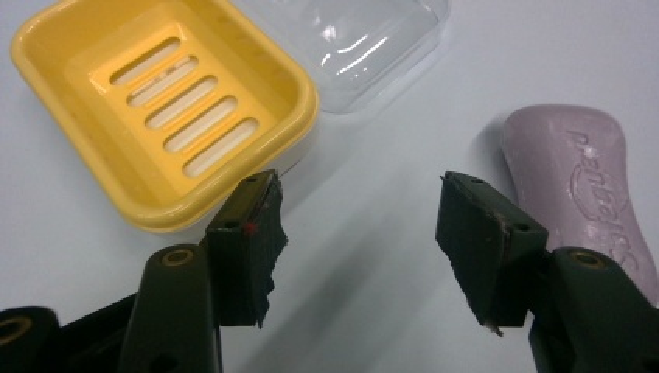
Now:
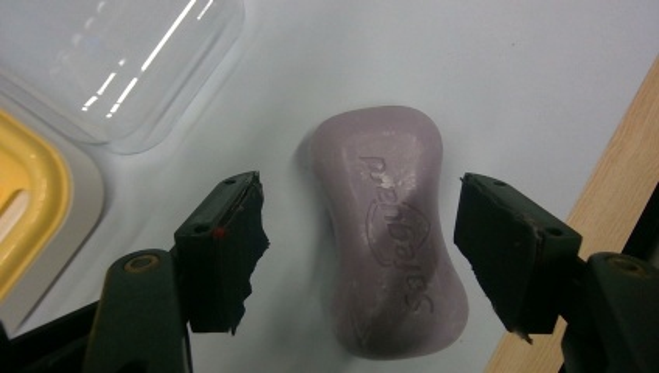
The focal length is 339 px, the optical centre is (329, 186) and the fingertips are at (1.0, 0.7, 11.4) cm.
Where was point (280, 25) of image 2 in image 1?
[471, 43]
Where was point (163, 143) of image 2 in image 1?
[364, 111]
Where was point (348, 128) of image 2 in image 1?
[552, 109]
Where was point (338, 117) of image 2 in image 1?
[536, 104]
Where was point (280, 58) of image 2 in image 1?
[469, 66]
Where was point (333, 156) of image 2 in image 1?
[539, 127]
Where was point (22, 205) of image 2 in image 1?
[247, 130]
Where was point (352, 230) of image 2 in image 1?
[555, 185]
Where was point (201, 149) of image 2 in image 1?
[394, 121]
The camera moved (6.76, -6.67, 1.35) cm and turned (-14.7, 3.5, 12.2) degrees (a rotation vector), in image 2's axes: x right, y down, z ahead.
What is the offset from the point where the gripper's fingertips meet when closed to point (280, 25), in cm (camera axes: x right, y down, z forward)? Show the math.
Same point in image 1: (471, 43)
Lens distortion: small
Corrected for the turn = (471, 43) rotated by (14.7, -3.5, -12.2) degrees = (421, -100)
Parallax in x = 421 - 280 = 141 px
Pixels from centre = 421 - 329 = 92 px
Depth = (focal length * move right - pixels from centre * move ahead) / parallax = (339 * 6.76 - 92 * 1.35) / 141 = (2291.64 - 124.2) / 141 = 2167.44 / 141 = 15.4 cm
Right of the camera = (x - centre x) * depth / focal length = (280 - 329) * 15.4 / 339 = -2.2 cm
Down from the camera = (y - centre y) * depth / focal length = (25 - 186) * 15.4 / 339 = -7.3 cm
From the fingertips = (right, down, depth) - fingertips = (-2.2, -7.3, 15.4) - (1.0, 0.7, 11.4) = (-3.2, -8.0, 4.0) cm
Between the fingers? no
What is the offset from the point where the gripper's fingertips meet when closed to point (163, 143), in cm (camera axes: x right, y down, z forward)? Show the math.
Same point in image 1: (364, 111)
Lens distortion: small
Corrected for the turn = (364, 111) rotated by (14.7, -3.5, -12.2) degrees = (318, 9)
Parallax in x = 318 - 163 = 155 px
Pixels from centre = 318 - 329 = -11 px
Depth = (focal length * move right - pixels from centre * move ahead) / parallax = (339 * 6.76 - (-11) * 1.35) / 155 = (2291.64 - (-14.85)) / 155 = 2306.49 / 155 = 14.9 cm
Right of the camera = (x - centre x) * depth / focal length = (163 - 329) * 14.9 / 339 = -7.3 cm
Down from the camera = (y - centre y) * depth / focal length = (143 - 186) * 14.9 / 339 = -1.9 cm
From the fingertips = (right, down, depth) - fingertips = (-7.3, -1.9, 14.9) - (1.0, 0.7, 11.4) = (-8.3, -2.6, 3.5) cm
Between the fingers? no
